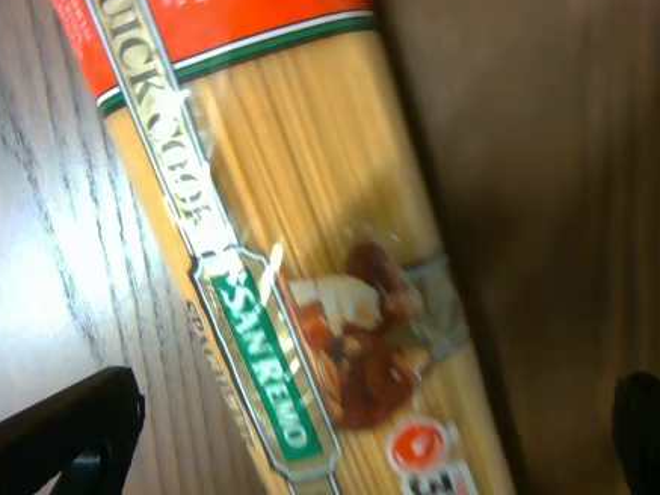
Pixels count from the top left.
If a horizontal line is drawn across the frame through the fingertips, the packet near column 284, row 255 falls above it.
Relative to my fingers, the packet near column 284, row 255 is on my left.
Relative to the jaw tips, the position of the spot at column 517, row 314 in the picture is higher.
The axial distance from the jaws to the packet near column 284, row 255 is 2 inches.
